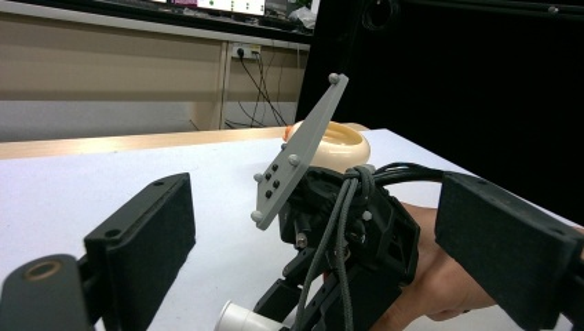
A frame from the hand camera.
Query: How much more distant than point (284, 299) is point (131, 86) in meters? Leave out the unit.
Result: 1.3
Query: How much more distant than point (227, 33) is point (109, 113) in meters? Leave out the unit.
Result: 0.5
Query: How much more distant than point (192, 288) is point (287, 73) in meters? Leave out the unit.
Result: 1.7
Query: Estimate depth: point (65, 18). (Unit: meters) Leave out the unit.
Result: 1.2
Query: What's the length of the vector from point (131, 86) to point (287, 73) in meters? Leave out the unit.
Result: 0.9
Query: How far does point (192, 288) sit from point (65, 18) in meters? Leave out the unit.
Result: 1.5
